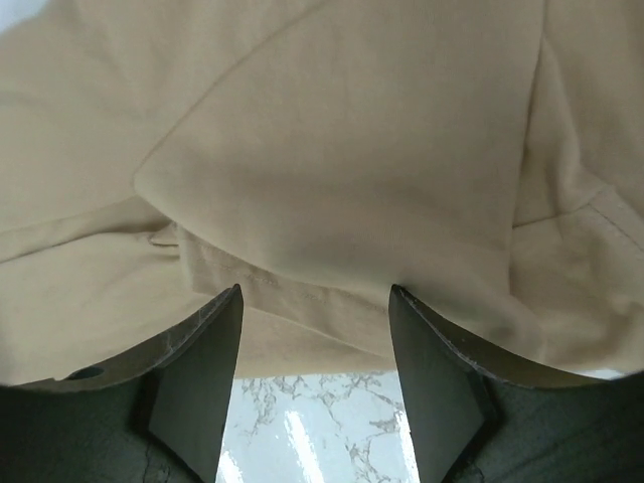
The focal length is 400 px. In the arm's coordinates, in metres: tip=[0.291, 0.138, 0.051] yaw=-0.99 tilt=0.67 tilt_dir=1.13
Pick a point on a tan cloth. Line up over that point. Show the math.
Tan cloth: pixel (325, 151)
Spot straight below the gripper: (335, 276)
Offset right in the image ~ -0.013 m
Offset up in the image ~ 0.050 m
Image right, in the arm's axes = (cos(yaw), sin(yaw)) = (cos(-0.99), sin(-0.99)) = (0.549, -0.836)
Image up, in the arm's axes = (-sin(yaw), cos(yaw)) = (0.836, 0.549)
Move = offset right * image right + offset up * image up = -0.013 * (0.549, -0.836) + 0.050 * (0.836, 0.549) = (0.035, 0.038) m
New position = tip + move = (0.291, 0.138) + (0.035, 0.038) = (0.326, 0.176) m
Length of the move = sqrt(0.035**2 + 0.038**2) = 0.052 m
Lined up before the move (within 0.02 m)? 0.052 >= 0.02, so no
